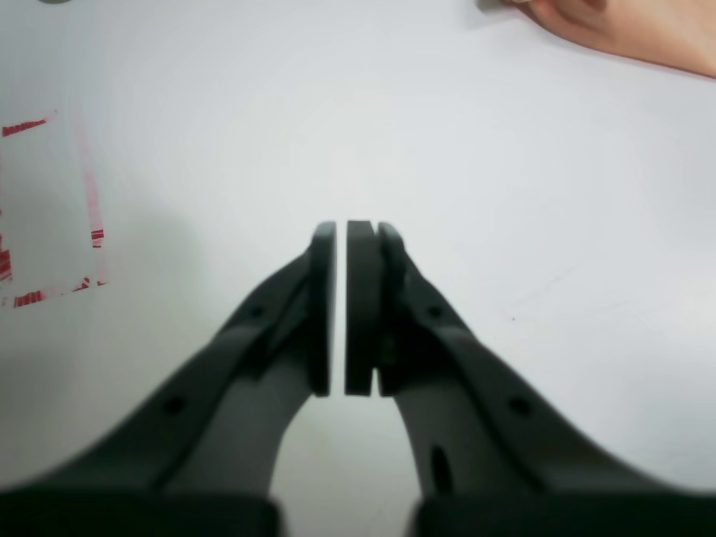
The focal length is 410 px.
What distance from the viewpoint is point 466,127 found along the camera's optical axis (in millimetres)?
301

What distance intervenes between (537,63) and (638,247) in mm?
155

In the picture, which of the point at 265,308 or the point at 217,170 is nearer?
the point at 265,308

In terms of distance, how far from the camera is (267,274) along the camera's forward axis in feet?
0.95

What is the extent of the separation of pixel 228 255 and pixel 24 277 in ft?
0.53

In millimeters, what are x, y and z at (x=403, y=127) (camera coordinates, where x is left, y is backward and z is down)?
(-34, -305, -105)

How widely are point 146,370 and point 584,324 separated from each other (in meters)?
0.30

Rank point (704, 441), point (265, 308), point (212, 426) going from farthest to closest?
point (704, 441), point (265, 308), point (212, 426)

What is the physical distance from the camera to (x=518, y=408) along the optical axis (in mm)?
64

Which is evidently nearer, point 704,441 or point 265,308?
point 265,308

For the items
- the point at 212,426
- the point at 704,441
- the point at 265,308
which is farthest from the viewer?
the point at 704,441

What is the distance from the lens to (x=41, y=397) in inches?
11.14

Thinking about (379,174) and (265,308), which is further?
(379,174)

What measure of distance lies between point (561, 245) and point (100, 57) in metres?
0.40

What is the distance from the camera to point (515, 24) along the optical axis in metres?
0.32

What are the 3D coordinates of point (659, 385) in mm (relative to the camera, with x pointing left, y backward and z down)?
(-187, -251, 73)

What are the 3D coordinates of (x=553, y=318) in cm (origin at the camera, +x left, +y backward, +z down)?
(-12.8, -26.6, 3.3)

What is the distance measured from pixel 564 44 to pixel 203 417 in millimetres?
362

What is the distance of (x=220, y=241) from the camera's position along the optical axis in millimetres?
298

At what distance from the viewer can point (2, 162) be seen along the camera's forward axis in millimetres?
326

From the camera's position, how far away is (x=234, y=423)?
0.222ft

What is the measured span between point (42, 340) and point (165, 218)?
0.12 metres

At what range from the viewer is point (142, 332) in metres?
0.29
